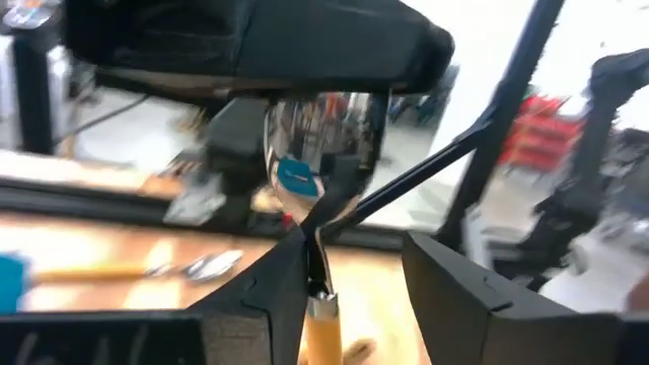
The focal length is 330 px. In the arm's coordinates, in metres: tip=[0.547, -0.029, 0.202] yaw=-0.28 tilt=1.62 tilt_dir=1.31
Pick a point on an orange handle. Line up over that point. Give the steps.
Orange handle: at (323, 337)
Going straight down, the gripper lands: below the picture
Offset right in the picture ≈ -0.005 m
Offset up in the picture ≈ -0.018 m, after correcting for the viewing angle (in raw pixels, the point is above the landing spot)
Picture right, in the arm's axes = (cos(yaw), sin(yaw)) = (cos(-0.28), sin(-0.28)) = (0.961, -0.276)
Picture up, in the arm's axes = (-sin(yaw), cos(yaw)) = (0.276, 0.961)
Move = offset right × picture right + offset up × picture up = -0.005 × (0.961, -0.276) + (-0.018) × (0.276, 0.961) = (-0.010, -0.016) m
Goal = tip + move = (0.547, -0.029) + (-0.010, -0.016) = (0.537, -0.045) m
Length of the move = √((-0.010)² + (-0.016)²) = 0.019 m
Lined up to begin with (within 0.02 m)? 0.019 < 0.02, so yes
